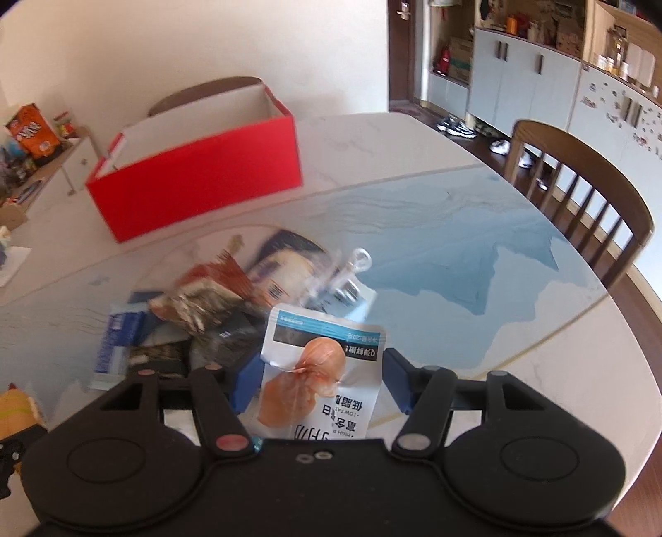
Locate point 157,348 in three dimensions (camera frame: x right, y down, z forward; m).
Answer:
(-0.142, 0.057, 0.230)

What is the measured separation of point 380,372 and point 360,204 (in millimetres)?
280

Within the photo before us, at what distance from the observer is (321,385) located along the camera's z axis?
0.133 m

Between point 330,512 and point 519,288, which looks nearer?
point 330,512

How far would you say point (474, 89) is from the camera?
1.976m

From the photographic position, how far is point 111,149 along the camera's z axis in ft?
1.217

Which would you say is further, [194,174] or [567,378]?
[194,174]

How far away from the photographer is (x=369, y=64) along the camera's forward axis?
3.534 feet

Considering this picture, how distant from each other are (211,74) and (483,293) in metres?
1.206

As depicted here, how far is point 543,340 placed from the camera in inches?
9.33

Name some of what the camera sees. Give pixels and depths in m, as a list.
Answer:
- white food pouch (323,364): 0.135 m
- open red box (199,182): 0.357 m

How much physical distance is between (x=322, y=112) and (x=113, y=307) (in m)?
1.216

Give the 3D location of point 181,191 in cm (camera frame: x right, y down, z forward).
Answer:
(-18.4, -11.8, 35.6)

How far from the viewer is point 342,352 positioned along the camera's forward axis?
5.51 inches

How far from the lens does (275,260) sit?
0.258 m

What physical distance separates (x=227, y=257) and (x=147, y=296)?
4.26 inches

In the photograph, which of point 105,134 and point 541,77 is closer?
point 105,134

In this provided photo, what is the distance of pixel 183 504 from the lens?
0.120 ft
